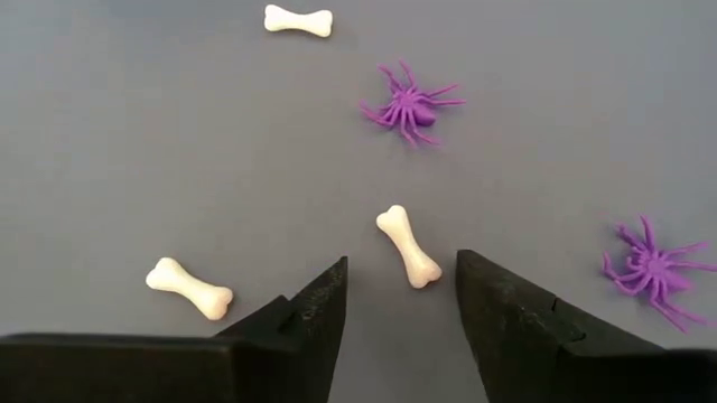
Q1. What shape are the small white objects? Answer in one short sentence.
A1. They are shaped like little bones with knobbed ends.

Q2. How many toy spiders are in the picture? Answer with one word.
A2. Two

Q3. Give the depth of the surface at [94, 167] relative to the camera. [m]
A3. approximately 0.119m

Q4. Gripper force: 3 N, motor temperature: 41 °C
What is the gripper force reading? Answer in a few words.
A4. 3 N

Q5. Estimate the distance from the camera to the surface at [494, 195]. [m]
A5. approximately 0.115m

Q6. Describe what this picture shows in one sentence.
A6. Black gripper fingers hover over a gray surface scattered with small white toy bones and purple toy spiders.

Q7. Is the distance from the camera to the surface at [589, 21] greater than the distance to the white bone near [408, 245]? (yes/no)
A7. yes

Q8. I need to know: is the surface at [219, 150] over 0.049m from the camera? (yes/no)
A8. yes

